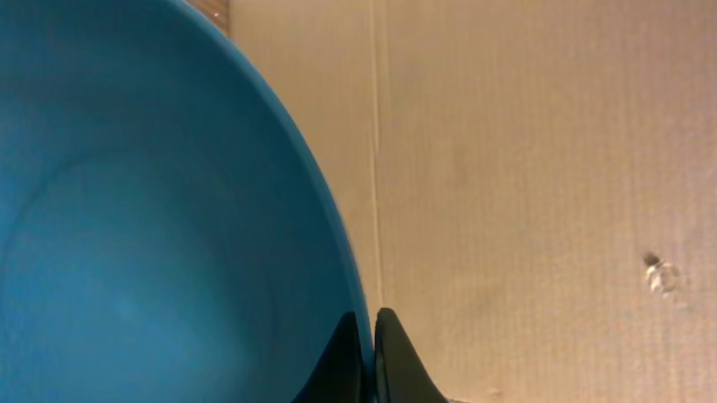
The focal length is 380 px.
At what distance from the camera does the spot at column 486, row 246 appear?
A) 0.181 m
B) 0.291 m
B) 0.291 m
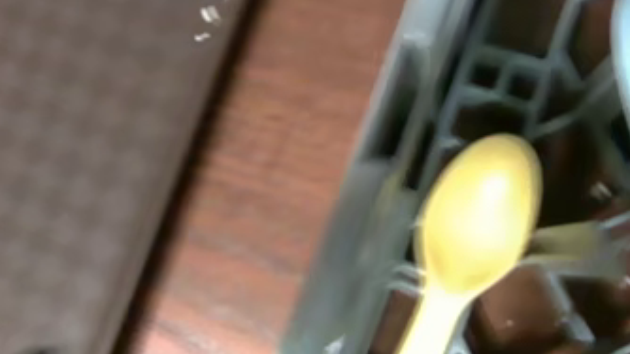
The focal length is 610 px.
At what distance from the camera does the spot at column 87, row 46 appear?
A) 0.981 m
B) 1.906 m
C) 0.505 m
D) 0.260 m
D) 0.260 m
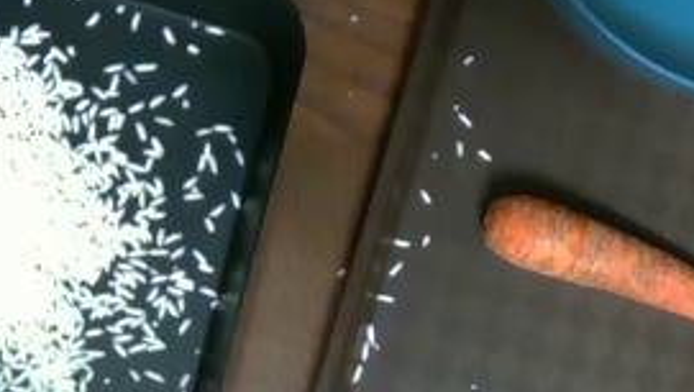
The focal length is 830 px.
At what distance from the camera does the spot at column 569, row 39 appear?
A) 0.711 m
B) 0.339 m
B) 0.339 m
